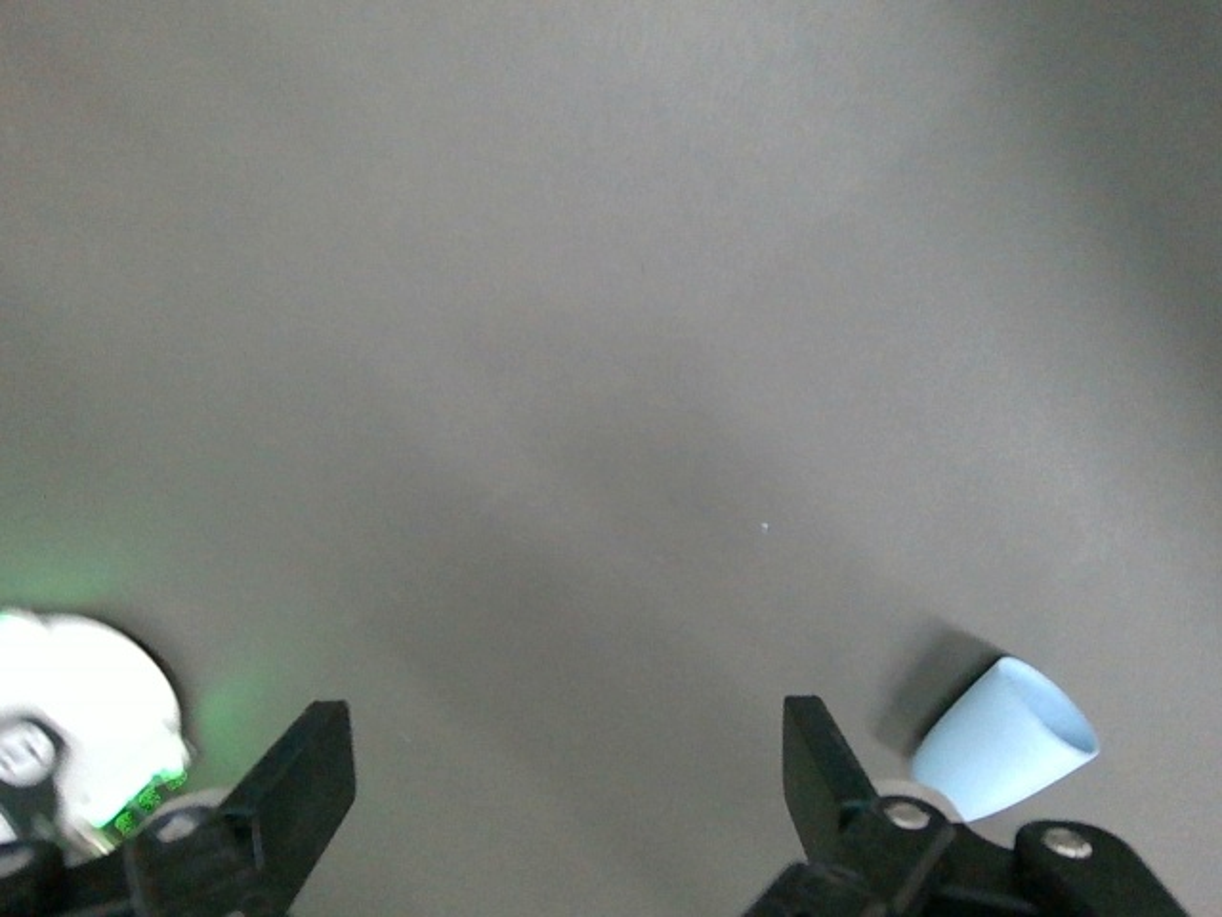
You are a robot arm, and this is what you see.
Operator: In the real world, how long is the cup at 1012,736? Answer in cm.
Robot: 11.3 centimeters
